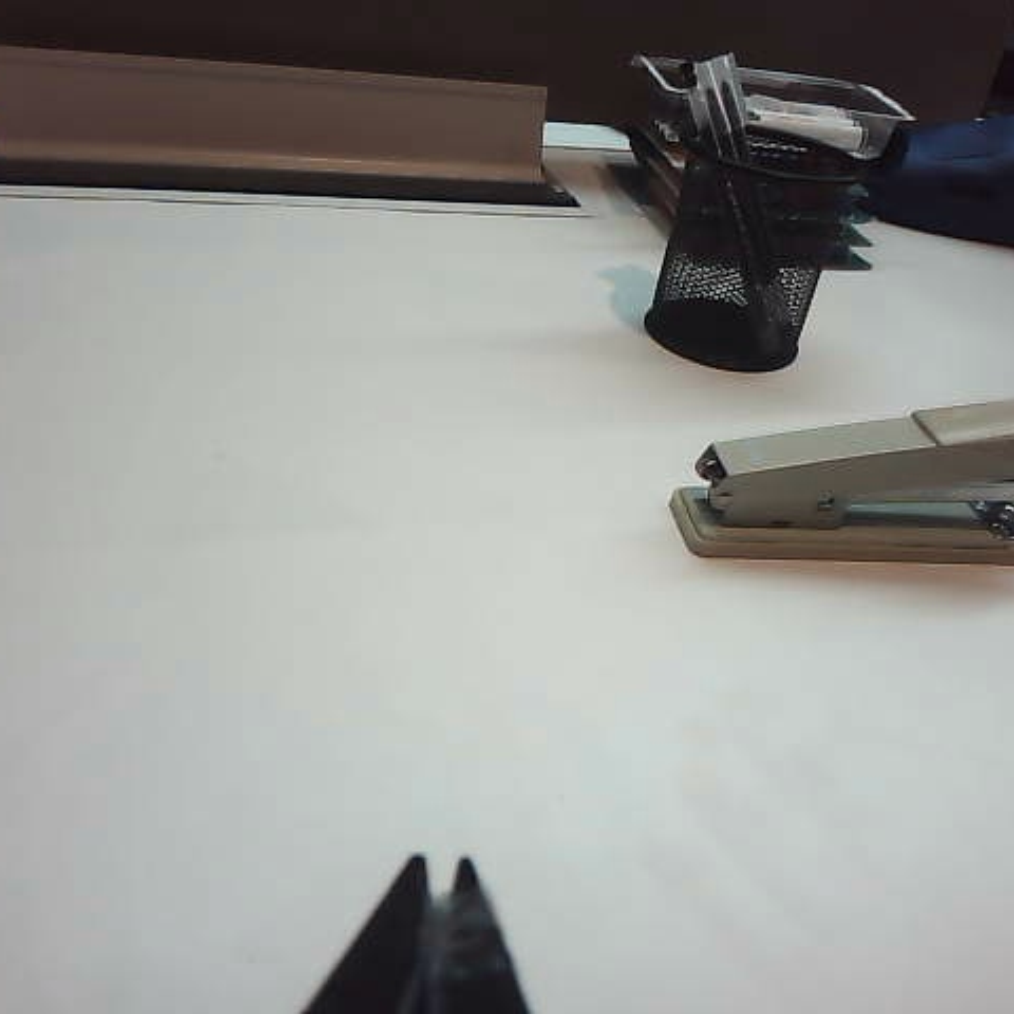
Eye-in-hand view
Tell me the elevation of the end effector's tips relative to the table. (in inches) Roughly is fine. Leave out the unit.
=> 5
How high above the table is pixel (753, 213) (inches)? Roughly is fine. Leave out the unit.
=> 3
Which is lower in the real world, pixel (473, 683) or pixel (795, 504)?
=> pixel (473, 683)
